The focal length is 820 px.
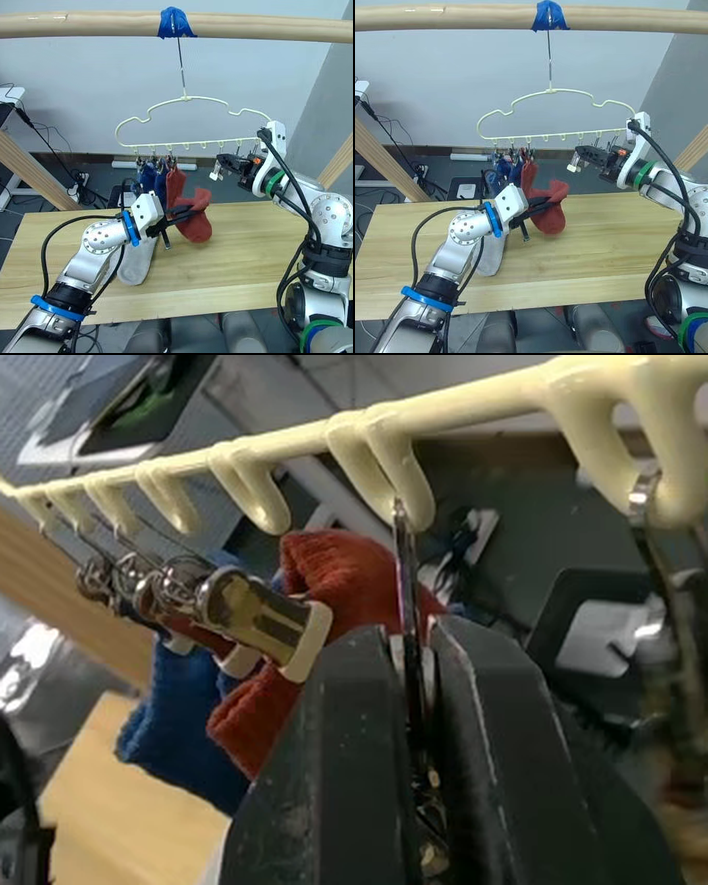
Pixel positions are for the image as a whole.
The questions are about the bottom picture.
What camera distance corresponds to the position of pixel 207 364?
3.432 ft

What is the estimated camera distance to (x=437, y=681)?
0.094 metres

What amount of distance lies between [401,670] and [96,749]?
0.584 m

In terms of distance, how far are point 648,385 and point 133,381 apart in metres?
1.163

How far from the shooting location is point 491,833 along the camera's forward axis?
67 mm

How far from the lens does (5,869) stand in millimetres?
212

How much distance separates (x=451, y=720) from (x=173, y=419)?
1.012 m

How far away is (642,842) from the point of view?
0.066m

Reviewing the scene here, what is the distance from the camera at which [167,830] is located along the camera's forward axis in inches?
20.62

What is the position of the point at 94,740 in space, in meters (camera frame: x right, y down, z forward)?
(-0.204, 0.095, 0.641)

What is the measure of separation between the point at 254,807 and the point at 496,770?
2.1 centimetres

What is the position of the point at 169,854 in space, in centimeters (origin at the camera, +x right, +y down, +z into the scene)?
(-11.4, 14.5, 51.0)

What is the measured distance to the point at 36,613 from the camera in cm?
53.0

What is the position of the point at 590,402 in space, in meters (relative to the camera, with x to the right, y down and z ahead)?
(0.027, -0.025, 0.090)

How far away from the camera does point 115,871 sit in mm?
533

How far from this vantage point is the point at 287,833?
0.066 m
